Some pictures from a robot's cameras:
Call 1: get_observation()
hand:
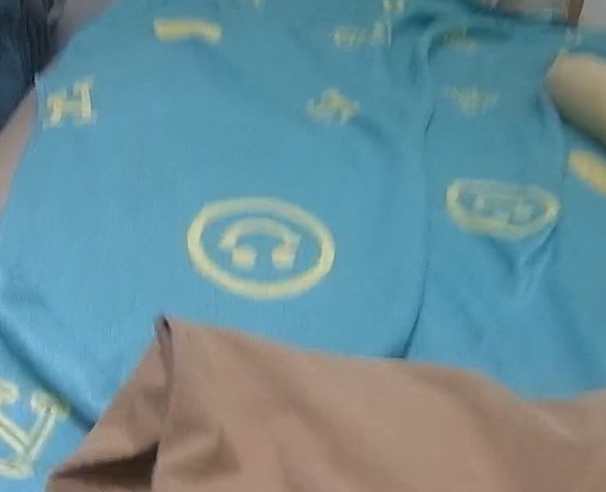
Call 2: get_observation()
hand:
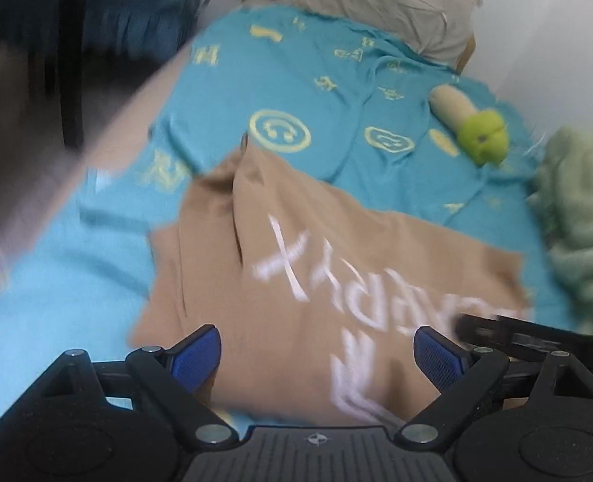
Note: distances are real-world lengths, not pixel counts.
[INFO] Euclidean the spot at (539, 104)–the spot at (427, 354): 138.3 centimetres.
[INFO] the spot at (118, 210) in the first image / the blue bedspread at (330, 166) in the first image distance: 14.5 centimetres.
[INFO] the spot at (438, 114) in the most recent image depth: 65.4 centimetres.
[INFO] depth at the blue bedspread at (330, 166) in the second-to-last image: 43.0 centimetres.
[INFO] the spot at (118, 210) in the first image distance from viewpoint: 36.4 centimetres.
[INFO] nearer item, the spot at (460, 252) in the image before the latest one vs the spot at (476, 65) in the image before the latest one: The spot at (460, 252) in the image before the latest one.
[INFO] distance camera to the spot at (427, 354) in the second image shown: 11.8 centimetres.
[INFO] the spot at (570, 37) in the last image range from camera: 84.5 centimetres.
